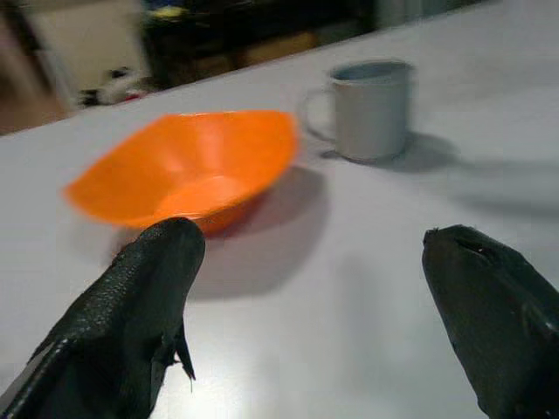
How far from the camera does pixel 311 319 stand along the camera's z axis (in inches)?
8.30

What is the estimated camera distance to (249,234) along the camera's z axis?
0.927 feet

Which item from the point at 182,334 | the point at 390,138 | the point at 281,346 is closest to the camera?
the point at 182,334

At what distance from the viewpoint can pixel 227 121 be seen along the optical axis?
358 millimetres

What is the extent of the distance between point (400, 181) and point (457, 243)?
232mm

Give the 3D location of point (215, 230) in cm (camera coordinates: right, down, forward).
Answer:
(-5.5, 1.5, 28.3)

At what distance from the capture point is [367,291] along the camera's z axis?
22.0cm

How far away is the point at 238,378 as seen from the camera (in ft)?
0.621

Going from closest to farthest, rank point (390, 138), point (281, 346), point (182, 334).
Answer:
point (182, 334)
point (281, 346)
point (390, 138)

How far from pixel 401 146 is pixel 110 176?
0.268 metres

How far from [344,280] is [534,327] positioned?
0.172m

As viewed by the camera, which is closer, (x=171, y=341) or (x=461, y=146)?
(x=171, y=341)

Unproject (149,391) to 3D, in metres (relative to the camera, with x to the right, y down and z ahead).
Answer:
(-0.026, 0.035, 0.069)

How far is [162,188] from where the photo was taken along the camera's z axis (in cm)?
34.4

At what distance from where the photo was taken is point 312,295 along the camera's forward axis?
225mm

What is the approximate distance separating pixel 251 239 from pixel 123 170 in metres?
0.146

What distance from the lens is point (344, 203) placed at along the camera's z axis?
0.968ft

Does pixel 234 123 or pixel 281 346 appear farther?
pixel 234 123

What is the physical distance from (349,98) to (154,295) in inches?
11.26

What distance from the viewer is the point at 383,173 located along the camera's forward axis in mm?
320

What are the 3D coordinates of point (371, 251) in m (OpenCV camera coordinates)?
(0.060, 0.028, 0.246)

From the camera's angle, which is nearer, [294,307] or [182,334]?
[182,334]

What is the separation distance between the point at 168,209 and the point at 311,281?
0.527 ft
